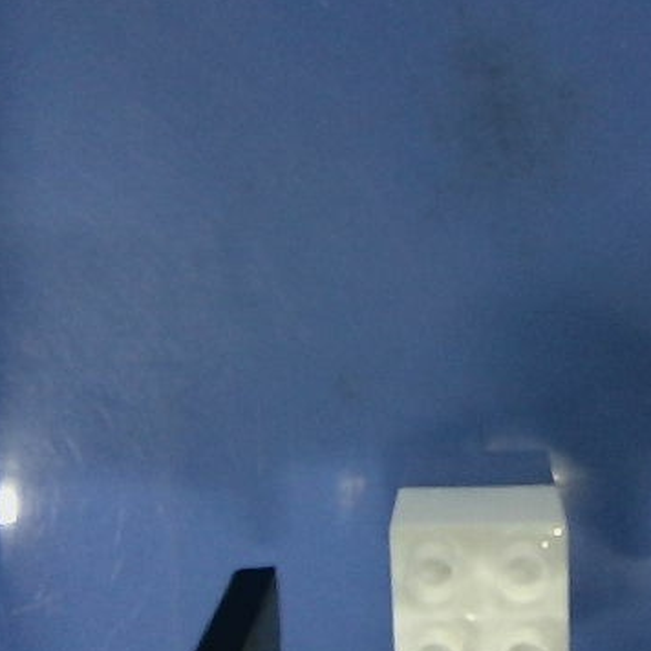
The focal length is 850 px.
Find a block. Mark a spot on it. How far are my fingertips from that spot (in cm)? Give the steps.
Where the fingertips would meet: at (503, 588), depth ≈ 16.0 cm
Block: at (476, 551), depth ≈ 15.8 cm
Ahead = object depth − fingertip depth = 15.8 − 16.0 = -0.2 cm
Right of the fingertips ≈ -0.5 cm
Down from the fingertips ≈ -0.8 cm
Distance = √(ahead² + right² + down²) = √((-0.2)² + (-0.5)² + (-0.8)²) = 1.0 cm
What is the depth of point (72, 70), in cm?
17.0
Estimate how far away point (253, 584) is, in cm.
14.4
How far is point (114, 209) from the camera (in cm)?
17.3
